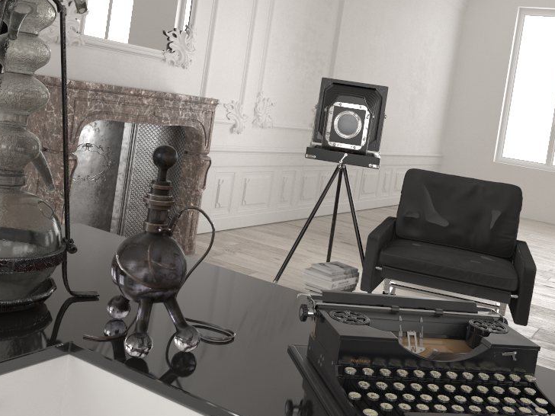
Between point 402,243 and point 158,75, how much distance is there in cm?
237

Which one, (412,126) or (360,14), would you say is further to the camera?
(412,126)

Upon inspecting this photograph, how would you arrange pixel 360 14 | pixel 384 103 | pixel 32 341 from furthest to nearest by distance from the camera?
1. pixel 360 14
2. pixel 384 103
3. pixel 32 341

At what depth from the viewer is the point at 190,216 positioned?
5323 mm

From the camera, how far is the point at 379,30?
28.1ft

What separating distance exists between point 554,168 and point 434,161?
6.28ft

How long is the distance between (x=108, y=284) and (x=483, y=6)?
36.4ft

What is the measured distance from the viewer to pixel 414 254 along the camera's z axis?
13.2ft

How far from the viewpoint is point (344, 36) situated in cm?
780

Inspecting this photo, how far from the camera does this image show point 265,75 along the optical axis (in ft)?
21.6

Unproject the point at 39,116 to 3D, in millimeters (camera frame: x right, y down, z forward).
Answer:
(-1466, -562, 4151)

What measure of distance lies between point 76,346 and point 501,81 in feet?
36.3

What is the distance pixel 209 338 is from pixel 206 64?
486 cm

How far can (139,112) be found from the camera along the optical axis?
455 cm

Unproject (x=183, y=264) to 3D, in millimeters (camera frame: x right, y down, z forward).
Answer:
(-148, 87, 1078)

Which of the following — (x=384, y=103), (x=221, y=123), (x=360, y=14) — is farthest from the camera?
(x=360, y=14)

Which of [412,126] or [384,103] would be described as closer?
[384,103]

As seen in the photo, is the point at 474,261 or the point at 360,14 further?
the point at 360,14

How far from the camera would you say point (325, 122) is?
4.62 m

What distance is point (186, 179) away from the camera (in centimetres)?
531

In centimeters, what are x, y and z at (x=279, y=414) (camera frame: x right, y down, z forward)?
(0, 27, 92)

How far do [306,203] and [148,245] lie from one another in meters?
6.78

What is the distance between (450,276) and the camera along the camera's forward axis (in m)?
3.92
